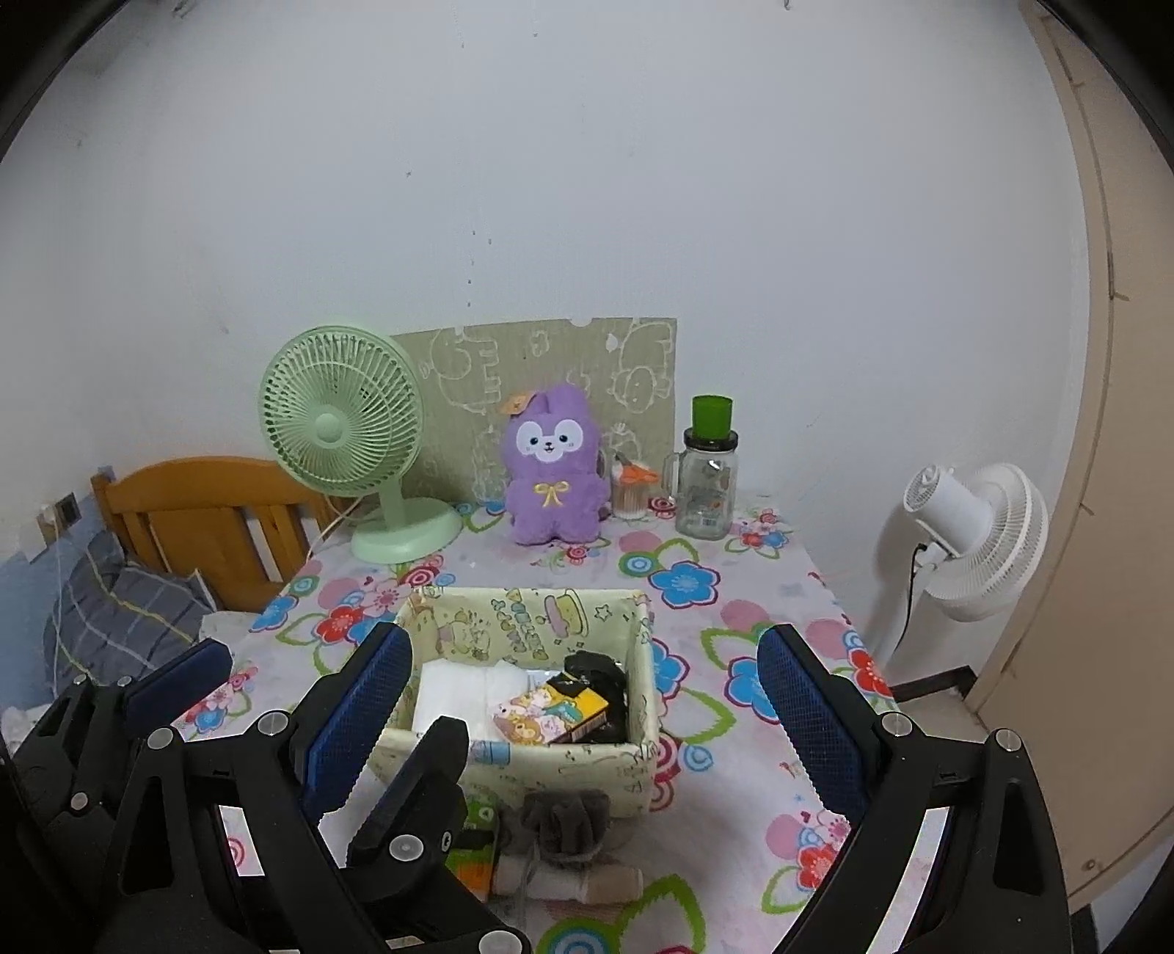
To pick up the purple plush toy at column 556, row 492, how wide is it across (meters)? 0.123 meters
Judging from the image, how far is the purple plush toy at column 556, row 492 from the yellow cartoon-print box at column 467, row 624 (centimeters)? 25.3 centimeters
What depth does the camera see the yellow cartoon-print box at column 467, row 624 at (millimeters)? 368 millimeters
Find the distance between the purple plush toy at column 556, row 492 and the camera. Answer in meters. 0.583 meters
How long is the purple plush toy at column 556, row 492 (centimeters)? 21.8 centimeters
